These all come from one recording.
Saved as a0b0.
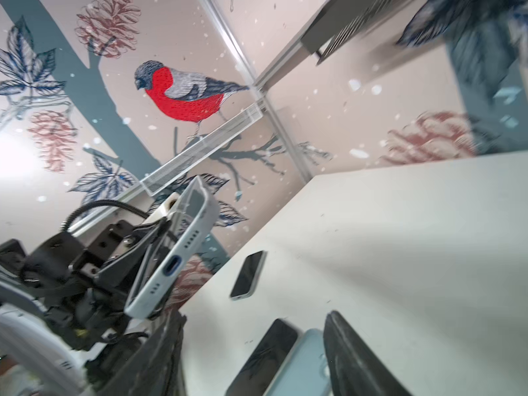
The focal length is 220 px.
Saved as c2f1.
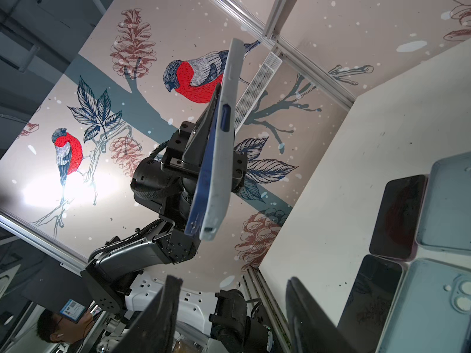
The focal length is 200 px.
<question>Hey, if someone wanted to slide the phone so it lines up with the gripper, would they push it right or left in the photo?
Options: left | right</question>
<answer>left</answer>
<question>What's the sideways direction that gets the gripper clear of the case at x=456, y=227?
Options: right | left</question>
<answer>left</answer>
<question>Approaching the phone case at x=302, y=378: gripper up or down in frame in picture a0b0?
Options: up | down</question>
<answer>down</answer>
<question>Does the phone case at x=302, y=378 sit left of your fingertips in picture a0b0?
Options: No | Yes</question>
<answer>No</answer>
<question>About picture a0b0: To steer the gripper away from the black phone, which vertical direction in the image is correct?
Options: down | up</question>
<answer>up</answer>
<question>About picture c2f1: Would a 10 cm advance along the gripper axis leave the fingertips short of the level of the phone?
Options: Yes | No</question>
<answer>Yes</answer>
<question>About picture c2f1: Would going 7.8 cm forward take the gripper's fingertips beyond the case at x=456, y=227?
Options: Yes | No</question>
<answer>No</answer>
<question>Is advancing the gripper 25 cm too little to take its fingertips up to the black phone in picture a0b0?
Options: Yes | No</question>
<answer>No</answer>
